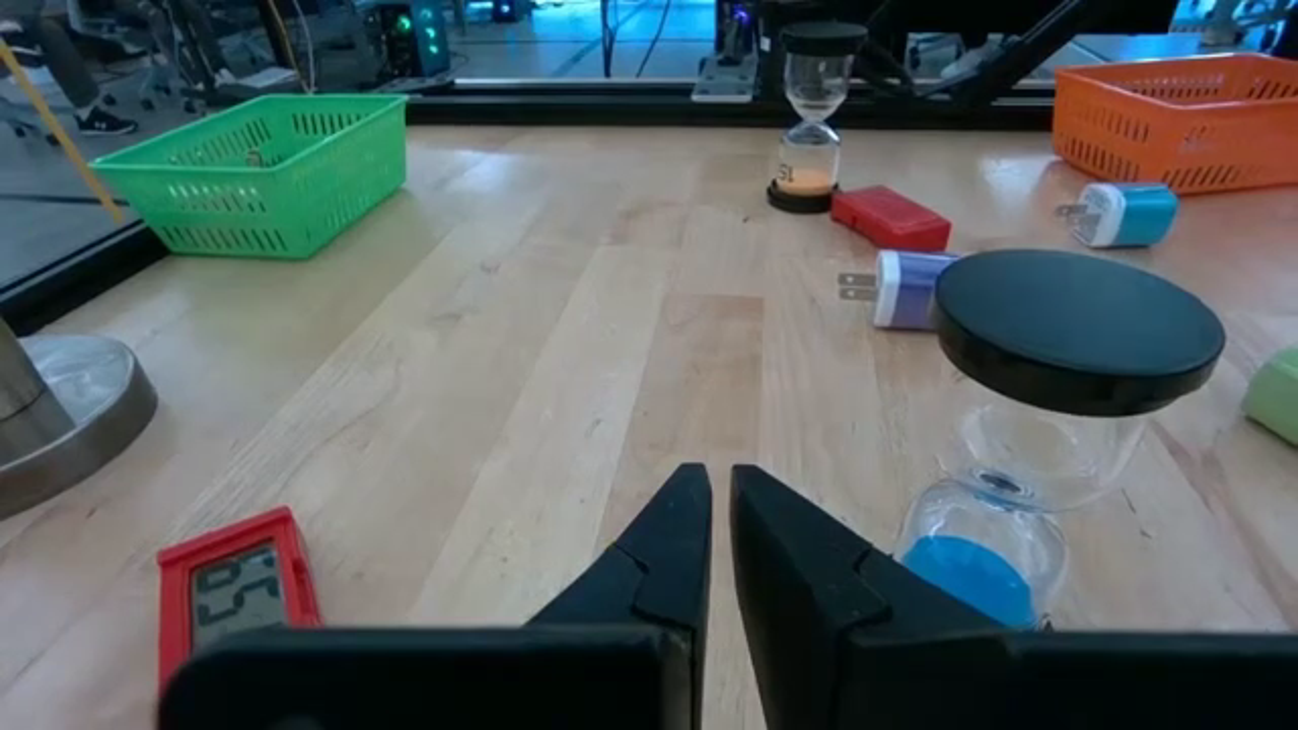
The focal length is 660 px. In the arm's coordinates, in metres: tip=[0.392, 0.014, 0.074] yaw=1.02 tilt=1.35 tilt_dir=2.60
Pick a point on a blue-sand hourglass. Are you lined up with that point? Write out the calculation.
Blue-sand hourglass: pixel (1079, 341)
Where the gripper would land if lowered vertically: below the image
Gap right in the image ≈ 0.060 m
Gap up in the image ≈ 0.011 m
Image right, in the arm's axes = (cos(yaw), sin(yaw)) = (cos(1.02), sin(1.02)) = (0.523, 0.852)
Image up, in the arm's axes = (-sin(yaw), cos(yaw)) = (-0.852, 0.523)
Move = gap right × image right + gap up × image up = 0.060 × (0.523, 0.852) + 0.011 × (-0.852, 0.523) = (0.022, 0.057) m
New position = tip + move = (0.392, 0.014) + (0.022, 0.057) = (0.414, 0.071) m
Distance to move = √(0.022² + 0.057²) = 0.061 m
Lined up (within 0.02 m)? 0.061 ≥ 0.02, so no
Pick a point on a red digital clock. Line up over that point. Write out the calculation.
Red digital clock: pixel (236, 574)
Where the gripper would land if lowered vertically: below the image
Gap right in the image ≈ -0.129 m
Gap up in the image ≈ 0.039 m
Image right, in the arm's axes = (cos(yaw), sin(yaw)) = (cos(1.02), sin(1.02)) = (0.523, 0.852)
Image up, in the arm's axes = (-sin(yaw), cos(yaw)) = (-0.852, 0.523)
Move = gap right × image right + gap up × image up = -0.129 × (0.523, 0.852) + 0.039 × (-0.852, 0.523) = (-0.101, -0.090) m
New position = tip + move = (0.392, 0.014) + (-0.101, -0.090) = (0.291, -0.076) m
Distance to move = √((-0.101)² + (-0.090)²) = 0.135 m
Already lined up (within 0.02 m)? 0.135 ≥ 0.02, so no
